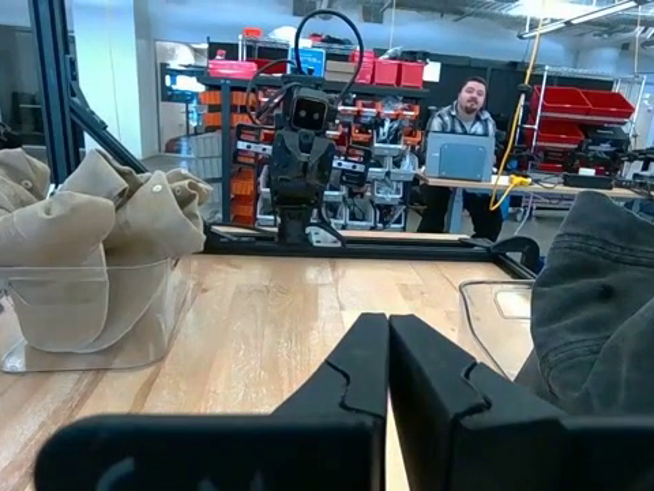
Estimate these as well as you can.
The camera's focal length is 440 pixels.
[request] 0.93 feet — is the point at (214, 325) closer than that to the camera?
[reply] No.
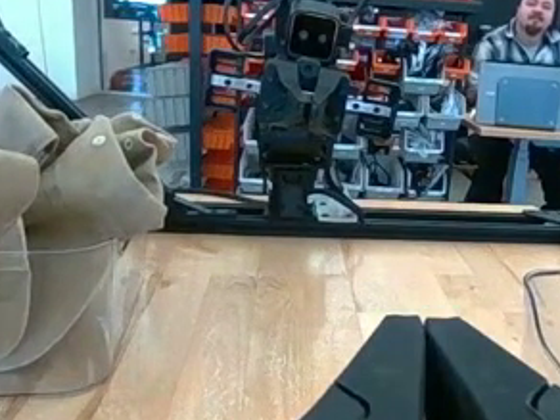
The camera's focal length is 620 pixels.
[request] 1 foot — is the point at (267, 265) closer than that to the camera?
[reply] No.
